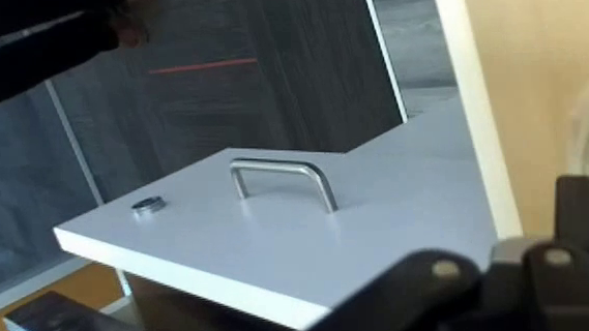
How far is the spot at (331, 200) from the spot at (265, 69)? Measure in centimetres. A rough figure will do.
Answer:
153 cm.
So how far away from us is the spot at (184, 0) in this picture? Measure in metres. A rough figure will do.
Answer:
2.11 m.
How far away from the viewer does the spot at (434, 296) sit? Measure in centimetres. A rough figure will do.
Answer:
11 cm.
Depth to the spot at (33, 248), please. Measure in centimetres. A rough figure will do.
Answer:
413 cm.
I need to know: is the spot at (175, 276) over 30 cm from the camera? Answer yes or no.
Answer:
Yes.
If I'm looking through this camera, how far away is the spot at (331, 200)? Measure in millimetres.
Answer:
449 mm.
